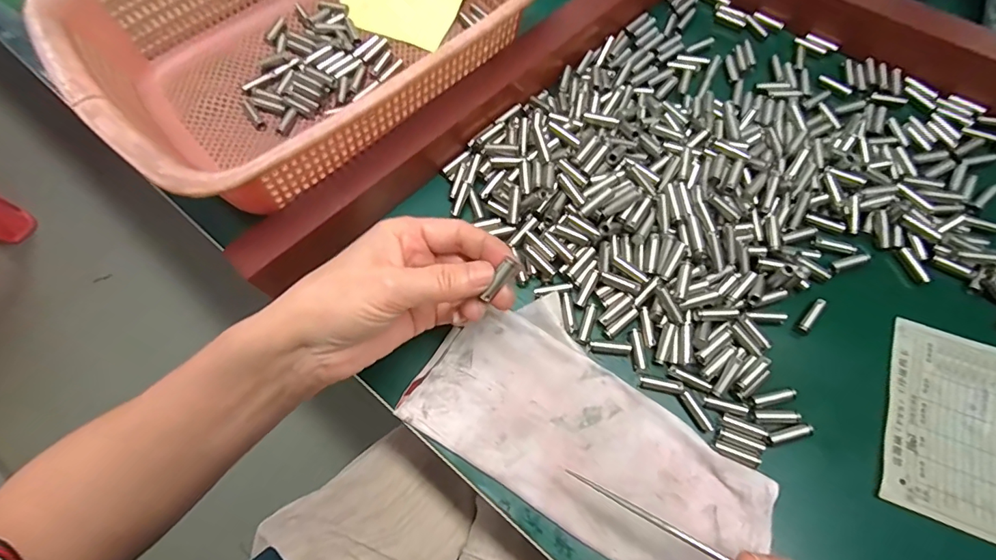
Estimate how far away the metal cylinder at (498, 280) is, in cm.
23.6
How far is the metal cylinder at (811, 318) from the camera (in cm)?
28.9
